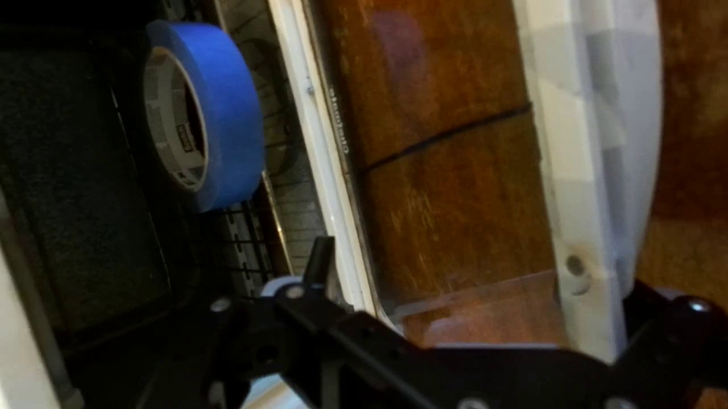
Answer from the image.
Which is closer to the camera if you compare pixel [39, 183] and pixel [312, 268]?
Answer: Pixel [312, 268]
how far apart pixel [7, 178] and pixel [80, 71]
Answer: 10.8 cm
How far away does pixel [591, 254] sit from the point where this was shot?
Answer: 10.8 cm
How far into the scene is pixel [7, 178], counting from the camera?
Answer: 32.8 cm
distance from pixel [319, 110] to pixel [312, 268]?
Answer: 14.4 cm
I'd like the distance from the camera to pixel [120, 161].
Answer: 38.2 cm
